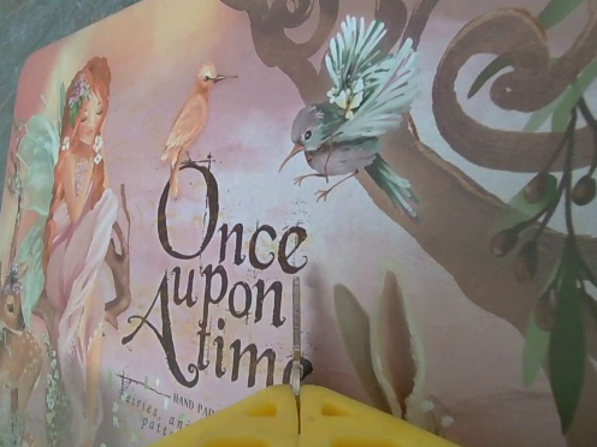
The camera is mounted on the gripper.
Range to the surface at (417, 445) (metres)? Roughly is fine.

Approximately 0.07 metres.

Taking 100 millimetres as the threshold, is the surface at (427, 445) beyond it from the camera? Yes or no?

No.

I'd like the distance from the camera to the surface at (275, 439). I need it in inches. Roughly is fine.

Approximately 3 inches.

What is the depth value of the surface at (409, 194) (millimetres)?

Approximately 91 millimetres.

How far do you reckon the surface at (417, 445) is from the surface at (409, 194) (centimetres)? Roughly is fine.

Approximately 4 centimetres.

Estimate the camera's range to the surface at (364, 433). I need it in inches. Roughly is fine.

Approximately 3 inches.

